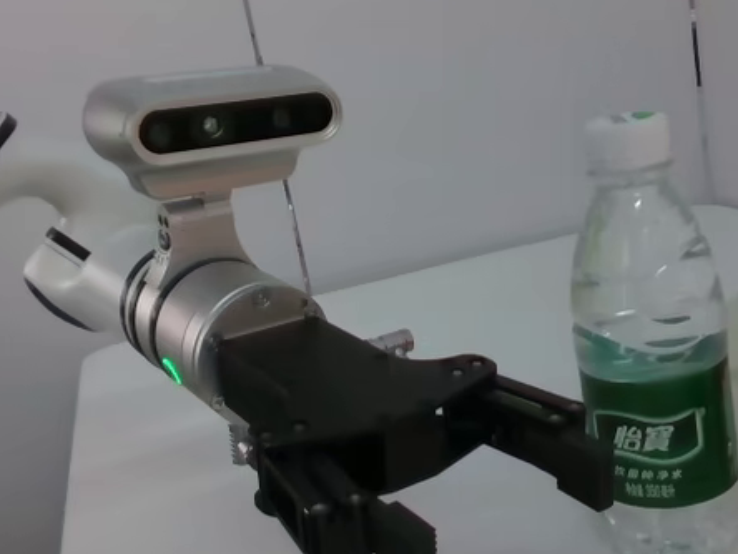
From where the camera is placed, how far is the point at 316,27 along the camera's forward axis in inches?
34.22

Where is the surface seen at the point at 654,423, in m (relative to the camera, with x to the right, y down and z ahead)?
(0.109, 0.056, 0.379)

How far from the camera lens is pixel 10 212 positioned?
2.751ft

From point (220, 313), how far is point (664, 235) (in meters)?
0.167

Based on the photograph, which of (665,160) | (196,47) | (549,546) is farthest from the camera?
(196,47)

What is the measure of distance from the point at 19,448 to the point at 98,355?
0.113 metres

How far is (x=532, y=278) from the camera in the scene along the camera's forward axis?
0.834 m

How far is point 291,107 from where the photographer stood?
34.9 centimetres

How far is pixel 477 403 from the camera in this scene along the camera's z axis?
0.321 m

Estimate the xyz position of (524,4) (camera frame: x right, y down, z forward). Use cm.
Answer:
(13.9, -24.4, 89.8)

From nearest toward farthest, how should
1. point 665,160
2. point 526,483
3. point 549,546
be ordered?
point 665,160
point 549,546
point 526,483

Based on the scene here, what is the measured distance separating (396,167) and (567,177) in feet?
0.545

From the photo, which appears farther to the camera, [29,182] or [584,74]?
[584,74]

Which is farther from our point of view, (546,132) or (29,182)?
(546,132)

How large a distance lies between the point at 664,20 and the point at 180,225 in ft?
2.249

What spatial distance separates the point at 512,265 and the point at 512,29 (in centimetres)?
21.3

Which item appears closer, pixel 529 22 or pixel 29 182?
pixel 29 182

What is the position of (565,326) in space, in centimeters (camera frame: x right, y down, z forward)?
(13.9, 3.5, 70.3)

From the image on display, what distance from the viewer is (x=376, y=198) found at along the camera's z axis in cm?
91.3

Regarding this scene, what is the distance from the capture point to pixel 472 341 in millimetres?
709

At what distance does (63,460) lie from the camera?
2.908 ft

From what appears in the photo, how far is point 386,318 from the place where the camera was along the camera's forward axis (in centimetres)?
79.9

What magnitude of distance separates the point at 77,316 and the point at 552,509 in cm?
22.6
